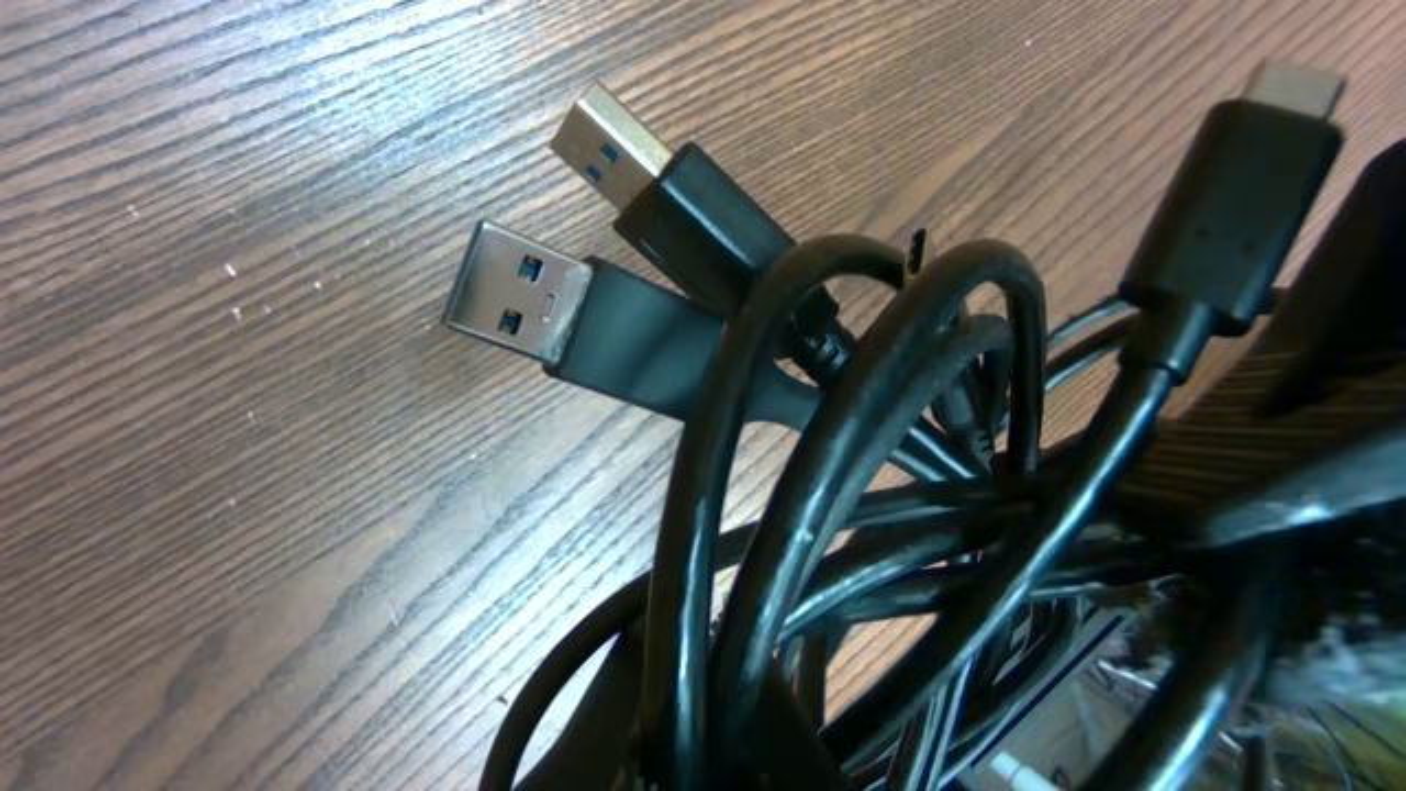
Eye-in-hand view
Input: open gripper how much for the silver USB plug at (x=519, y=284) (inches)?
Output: 0.5 inches
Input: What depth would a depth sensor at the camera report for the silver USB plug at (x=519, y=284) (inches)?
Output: 2.9 inches
